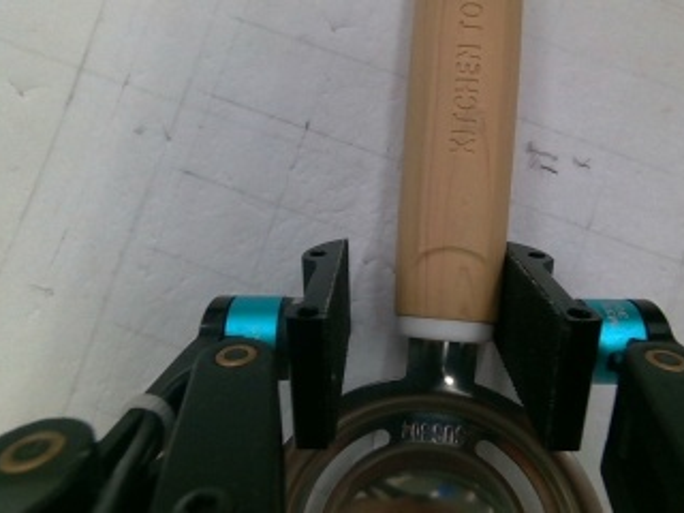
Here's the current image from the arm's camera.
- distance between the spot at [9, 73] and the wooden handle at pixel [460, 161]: 0.109 m
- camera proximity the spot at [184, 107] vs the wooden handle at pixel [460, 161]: the wooden handle at pixel [460, 161]
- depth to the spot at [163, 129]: 0.113 m
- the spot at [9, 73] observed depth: 0.117 m
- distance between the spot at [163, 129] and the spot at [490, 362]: 0.092 m
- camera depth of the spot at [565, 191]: 0.106 m
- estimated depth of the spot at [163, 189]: 0.113 m
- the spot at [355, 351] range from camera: 0.108 m
